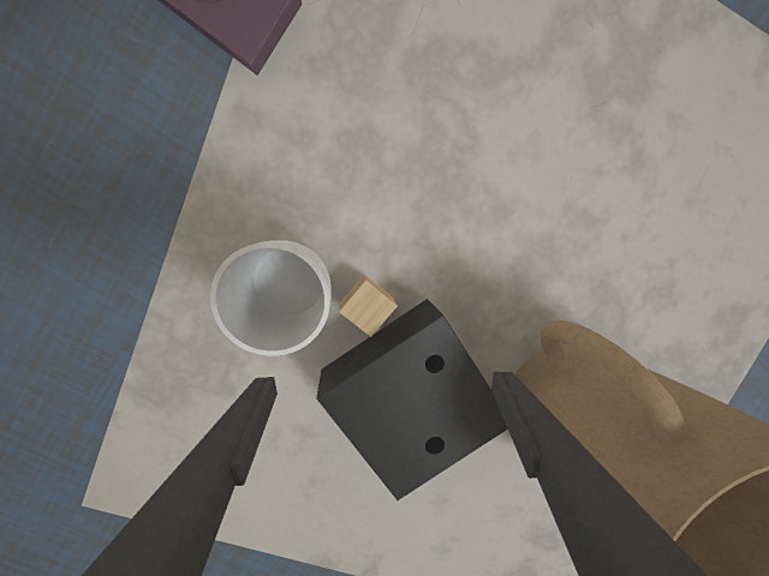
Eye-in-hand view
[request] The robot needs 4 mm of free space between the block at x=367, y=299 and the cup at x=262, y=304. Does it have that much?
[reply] Yes
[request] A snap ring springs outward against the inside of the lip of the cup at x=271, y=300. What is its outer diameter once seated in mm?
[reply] About 47 mm
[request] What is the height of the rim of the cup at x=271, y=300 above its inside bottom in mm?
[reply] About 50 mm
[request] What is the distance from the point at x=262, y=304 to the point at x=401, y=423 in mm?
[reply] About 104 mm
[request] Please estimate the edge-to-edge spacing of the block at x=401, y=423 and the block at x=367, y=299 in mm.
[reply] About 7 mm
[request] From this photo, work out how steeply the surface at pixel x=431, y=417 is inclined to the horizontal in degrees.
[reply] About 0°
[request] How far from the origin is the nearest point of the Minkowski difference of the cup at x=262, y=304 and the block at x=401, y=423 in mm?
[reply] About 31 mm
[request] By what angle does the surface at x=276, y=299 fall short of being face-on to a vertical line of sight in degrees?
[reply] About 0°
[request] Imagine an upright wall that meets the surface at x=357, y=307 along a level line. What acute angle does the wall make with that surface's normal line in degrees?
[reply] About 0°
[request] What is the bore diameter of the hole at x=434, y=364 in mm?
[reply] About 11 mm
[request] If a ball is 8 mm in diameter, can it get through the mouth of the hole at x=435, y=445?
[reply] Yes
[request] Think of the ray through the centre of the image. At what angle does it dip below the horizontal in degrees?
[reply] About 77°
